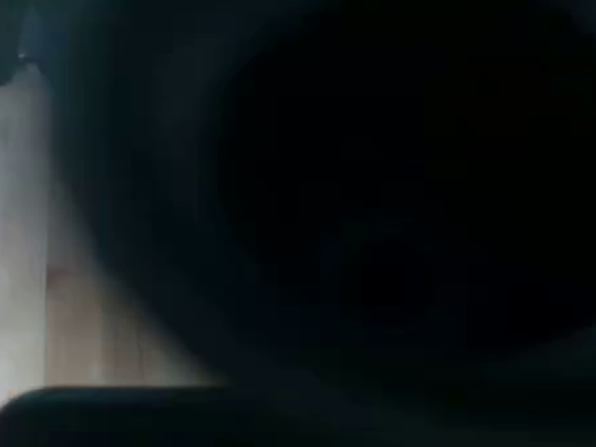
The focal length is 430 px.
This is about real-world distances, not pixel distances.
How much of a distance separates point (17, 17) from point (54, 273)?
0.220 metres

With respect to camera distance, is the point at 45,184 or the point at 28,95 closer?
the point at 45,184

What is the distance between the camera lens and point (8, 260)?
0.384 meters

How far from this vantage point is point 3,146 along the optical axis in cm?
44.8

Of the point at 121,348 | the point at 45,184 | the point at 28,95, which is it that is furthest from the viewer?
the point at 28,95

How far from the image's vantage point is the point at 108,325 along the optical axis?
1.135 feet

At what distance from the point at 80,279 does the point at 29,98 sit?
0.237 metres

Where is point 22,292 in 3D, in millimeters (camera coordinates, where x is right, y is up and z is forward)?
(-231, -59, 368)

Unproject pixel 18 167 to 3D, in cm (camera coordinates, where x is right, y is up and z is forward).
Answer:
(-27.4, 5.5, 43.3)

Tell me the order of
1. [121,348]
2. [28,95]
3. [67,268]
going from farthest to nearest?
[28,95] > [67,268] > [121,348]

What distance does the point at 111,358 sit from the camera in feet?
1.093

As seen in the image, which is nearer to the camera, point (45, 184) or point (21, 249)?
point (21, 249)

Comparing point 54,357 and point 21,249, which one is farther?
point 21,249

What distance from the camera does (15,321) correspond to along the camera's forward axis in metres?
0.356

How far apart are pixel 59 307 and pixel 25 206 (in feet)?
0.378

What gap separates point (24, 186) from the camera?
42.1 centimetres

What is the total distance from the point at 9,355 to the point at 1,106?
0.915 ft

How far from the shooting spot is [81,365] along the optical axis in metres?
0.334

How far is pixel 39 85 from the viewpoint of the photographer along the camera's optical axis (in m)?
0.482

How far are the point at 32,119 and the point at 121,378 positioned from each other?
300 mm

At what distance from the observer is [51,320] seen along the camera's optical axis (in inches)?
13.92

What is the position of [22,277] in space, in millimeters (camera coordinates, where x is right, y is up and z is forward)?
(-235, -46, 375)
